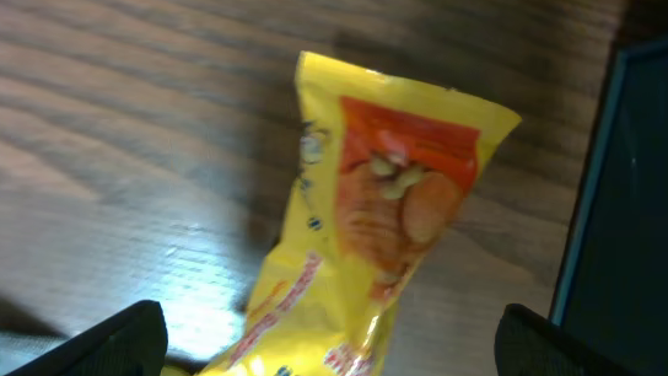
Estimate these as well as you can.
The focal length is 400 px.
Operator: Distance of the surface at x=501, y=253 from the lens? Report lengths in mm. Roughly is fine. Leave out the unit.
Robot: 149
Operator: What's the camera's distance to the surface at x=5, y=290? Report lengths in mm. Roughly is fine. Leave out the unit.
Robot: 141
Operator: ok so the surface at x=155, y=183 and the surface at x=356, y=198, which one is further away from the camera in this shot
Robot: surface at x=155, y=183
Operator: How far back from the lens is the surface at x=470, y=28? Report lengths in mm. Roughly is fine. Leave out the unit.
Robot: 138
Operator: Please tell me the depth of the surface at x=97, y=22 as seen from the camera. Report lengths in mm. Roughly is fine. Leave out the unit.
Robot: 132
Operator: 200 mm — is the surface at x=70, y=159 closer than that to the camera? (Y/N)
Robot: Y.
